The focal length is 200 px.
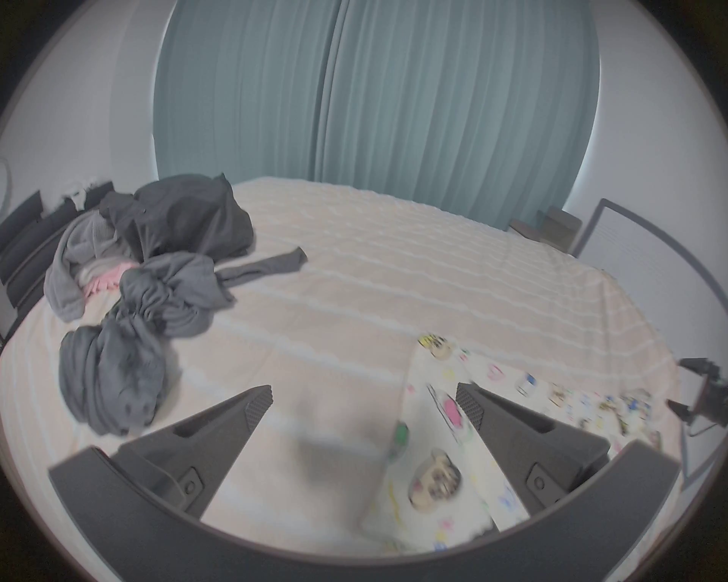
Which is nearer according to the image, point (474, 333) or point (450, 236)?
point (474, 333)

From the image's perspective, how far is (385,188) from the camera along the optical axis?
3.727ft

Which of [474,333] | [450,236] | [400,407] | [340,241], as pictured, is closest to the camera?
[400,407]

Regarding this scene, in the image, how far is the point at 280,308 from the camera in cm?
24.3

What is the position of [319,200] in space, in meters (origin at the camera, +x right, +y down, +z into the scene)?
(-0.157, -0.321, 0.654)

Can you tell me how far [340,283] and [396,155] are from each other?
3.542 feet

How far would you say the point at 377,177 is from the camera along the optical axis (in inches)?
43.46

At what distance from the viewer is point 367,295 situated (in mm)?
291

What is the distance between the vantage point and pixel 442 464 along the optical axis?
0.391 ft

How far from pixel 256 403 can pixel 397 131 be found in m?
1.301

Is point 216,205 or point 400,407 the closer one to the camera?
point 400,407

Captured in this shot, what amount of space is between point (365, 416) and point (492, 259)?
0.549 metres

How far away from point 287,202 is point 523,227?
4.870 feet

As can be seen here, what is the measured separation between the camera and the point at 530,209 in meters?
1.100

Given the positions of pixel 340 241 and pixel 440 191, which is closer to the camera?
pixel 340 241

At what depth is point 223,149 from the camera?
3.396 ft

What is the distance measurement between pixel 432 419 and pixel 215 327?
0.255 metres

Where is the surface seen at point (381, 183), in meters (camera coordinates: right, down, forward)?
(0.110, -0.664, 1.123)

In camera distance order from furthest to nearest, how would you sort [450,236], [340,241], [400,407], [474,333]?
[450,236] → [340,241] → [474,333] → [400,407]

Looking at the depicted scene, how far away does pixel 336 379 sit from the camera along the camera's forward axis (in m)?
0.182

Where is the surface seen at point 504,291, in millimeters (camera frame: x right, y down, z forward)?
(309, 1, 375)

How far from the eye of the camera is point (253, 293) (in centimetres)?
25.4

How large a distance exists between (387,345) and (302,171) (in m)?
1.280
